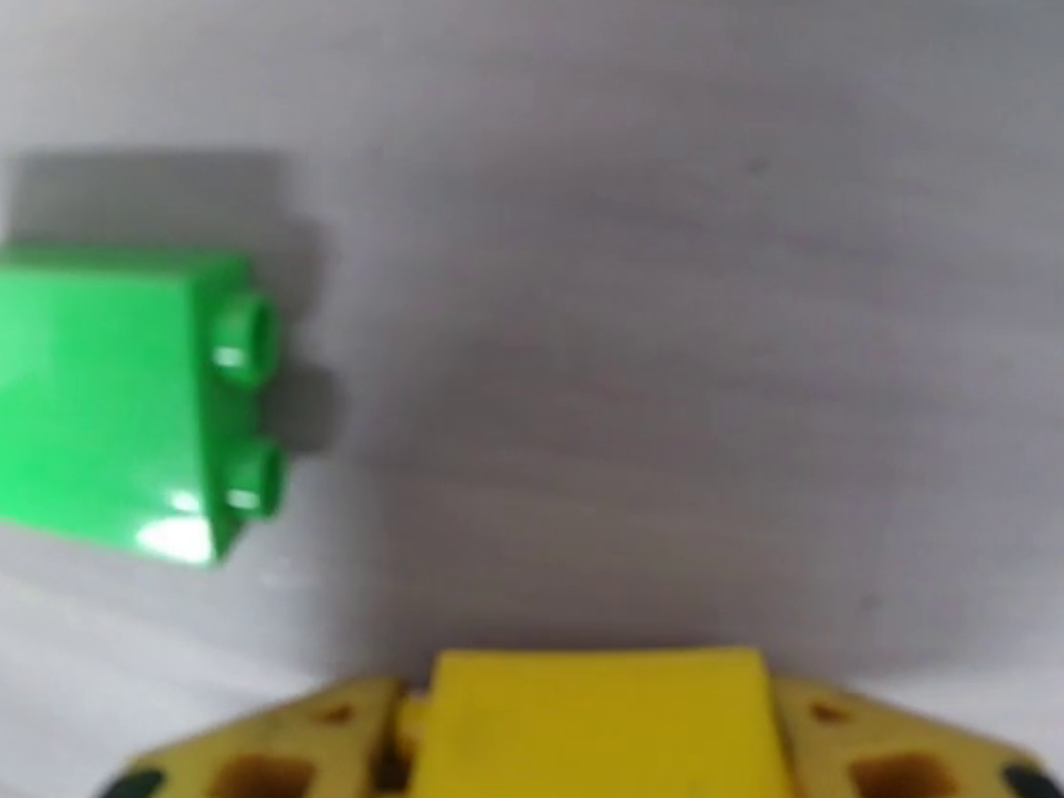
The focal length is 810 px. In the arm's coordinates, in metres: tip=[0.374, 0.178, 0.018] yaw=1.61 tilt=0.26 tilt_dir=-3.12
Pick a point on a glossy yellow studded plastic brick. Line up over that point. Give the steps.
Glossy yellow studded plastic brick: at (596, 745)
Spot straight below the gripper: (607, 679)
Offset right in the image ≈ -0.002 m
Offset up in the image ≈ 0.009 m (measured parallel to the ground, though from here the point appears below the landing spot)
Image right, in the arm's axes = (cos(yaw), sin(yaw)) = (cos(1.61), sin(1.61)) = (-0.039, 0.999)
Image up, in the arm's axes = (-sin(yaw), cos(yaw)) = (-0.999, -0.039)
Move = offset right × image right + offset up × image up = -0.002 × (-0.039, 0.999) + 0.009 × (-0.999, -0.039) = (-0.009, -0.002) m
Goal = tip + move = (0.374, 0.178) + (-0.009, -0.002) = (0.365, 0.176) m
Distance to move = √((-0.009)² + (-0.002)²) = 0.009 m
Lined up before moving (within 0.02 m)? 0.009 < 0.02, so yes
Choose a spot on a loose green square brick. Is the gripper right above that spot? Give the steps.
Loose green square brick: at (100, 399)
Spot straight below the gripper: (607, 679)
Offset right in the image ≈ -0.053 m
Offset up in the image ≈ 0.043 m
Image right, in the arm's axes = (cos(yaw), sin(yaw)) = (cos(1.61), sin(1.61)) = (-0.039, 0.999)
Image up, in the arm's axes = (-sin(yaw), cos(yaw)) = (-0.999, -0.039)
Move = offset right × image right + offset up × image up = -0.053 × (-0.039, 0.999) + 0.043 × (-0.999, -0.039) = (-0.041, -0.055) m
Goal = tip + move = (0.374, 0.178) + (-0.041, -0.055) = (0.333, 0.123) m
Distance to move = √((-0.041)² + (-0.055)²) = 0.069 m
Lined up (within 0.02 m)? 0.069 ≥ 0.02, so no
